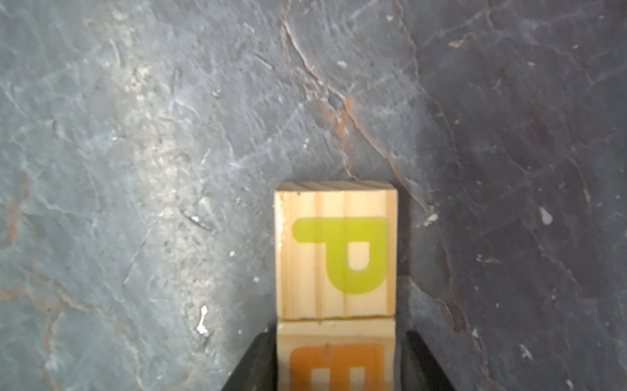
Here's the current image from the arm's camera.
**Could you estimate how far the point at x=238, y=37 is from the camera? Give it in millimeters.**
88 millimetres

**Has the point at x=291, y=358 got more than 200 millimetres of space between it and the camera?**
no

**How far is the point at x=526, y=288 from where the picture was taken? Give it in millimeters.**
102 millimetres

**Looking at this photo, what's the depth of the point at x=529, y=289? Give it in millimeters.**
102 millimetres

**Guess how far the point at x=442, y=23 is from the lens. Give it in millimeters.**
87 millimetres

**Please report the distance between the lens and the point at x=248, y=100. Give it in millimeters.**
91 millimetres

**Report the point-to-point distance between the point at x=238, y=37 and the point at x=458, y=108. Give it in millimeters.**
63 millimetres

